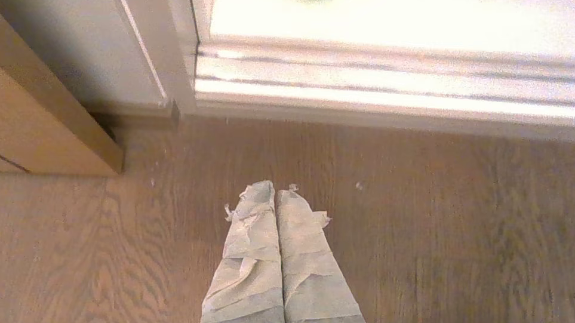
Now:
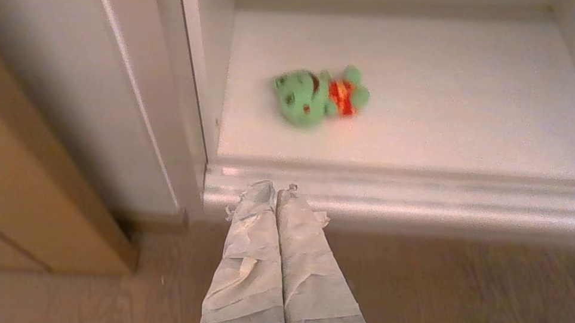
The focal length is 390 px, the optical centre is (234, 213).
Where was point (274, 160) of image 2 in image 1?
[278, 40]
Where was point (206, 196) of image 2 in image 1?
[199, 87]
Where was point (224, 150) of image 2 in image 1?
[217, 29]
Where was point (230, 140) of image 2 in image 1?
[224, 13]
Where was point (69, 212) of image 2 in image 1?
[28, 103]
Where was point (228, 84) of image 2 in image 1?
out of view
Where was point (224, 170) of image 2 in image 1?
[219, 54]
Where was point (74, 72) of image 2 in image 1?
out of view
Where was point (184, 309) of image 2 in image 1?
[176, 213]
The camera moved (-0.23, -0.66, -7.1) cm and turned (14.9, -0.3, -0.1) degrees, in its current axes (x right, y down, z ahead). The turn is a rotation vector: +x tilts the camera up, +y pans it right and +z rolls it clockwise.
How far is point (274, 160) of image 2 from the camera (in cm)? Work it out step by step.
Same point in image 1: (278, 40)
Lens distortion: small
Without the rotation = (278, 40) rotated by (-14.9, 0.3, 0.1) degrees = (277, 151)
Parallax in y = 151 - 160 = -9 px, too small to triangulate
Depth ≈ 73.6 cm
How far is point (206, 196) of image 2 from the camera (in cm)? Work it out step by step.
Same point in image 1: (199, 87)
Lens distortion: small
Without the rotation = (199, 87) rotated by (-14.9, 0.3, 0.1) degrees = (203, 193)
Parallax in x = 203 - 206 = -3 px, too small to triangulate
Depth ≈ 72.0 cm
